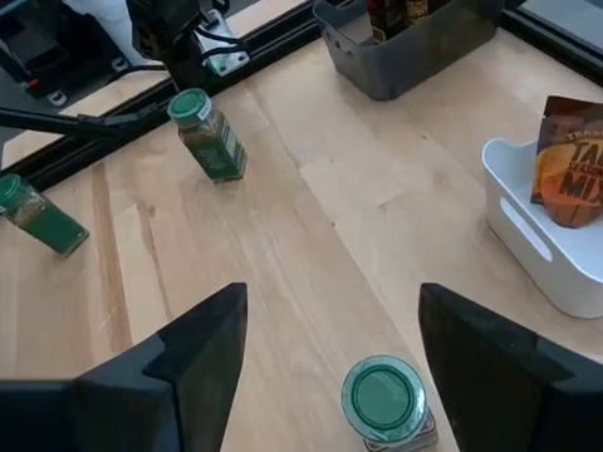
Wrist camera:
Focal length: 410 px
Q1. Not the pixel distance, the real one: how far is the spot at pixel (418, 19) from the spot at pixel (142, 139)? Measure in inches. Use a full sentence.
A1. The straight-line distance between the spot at pixel (418, 19) and the spot at pixel (142, 139) is 15.7 inches.

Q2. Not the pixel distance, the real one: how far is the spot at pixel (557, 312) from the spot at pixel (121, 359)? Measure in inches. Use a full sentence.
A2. The straight-line distance between the spot at pixel (557, 312) and the spot at pixel (121, 359) is 13.2 inches.

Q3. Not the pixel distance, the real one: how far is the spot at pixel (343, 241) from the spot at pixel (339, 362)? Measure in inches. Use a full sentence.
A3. The straight-line distance between the spot at pixel (343, 241) and the spot at pixel (339, 362) is 4.6 inches.

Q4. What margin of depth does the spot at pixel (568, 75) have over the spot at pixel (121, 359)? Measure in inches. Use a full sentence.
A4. The distance from the camera to the spot at pixel (568, 75) exceeds that to the spot at pixel (121, 359) by 14.2 inches.

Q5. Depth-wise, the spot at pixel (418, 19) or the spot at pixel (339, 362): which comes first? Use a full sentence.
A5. Out of the spot at pixel (418, 19) and the spot at pixel (339, 362), closest to the camera is the spot at pixel (339, 362).

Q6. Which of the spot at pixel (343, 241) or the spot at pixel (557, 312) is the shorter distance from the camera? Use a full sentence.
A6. Of the spot at pixel (343, 241) and the spot at pixel (557, 312), the lower depth value goes to the spot at pixel (557, 312).

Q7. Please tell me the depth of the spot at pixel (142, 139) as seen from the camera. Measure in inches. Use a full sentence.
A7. Looking through the camera, the spot at pixel (142, 139) is about 23.1 inches away.

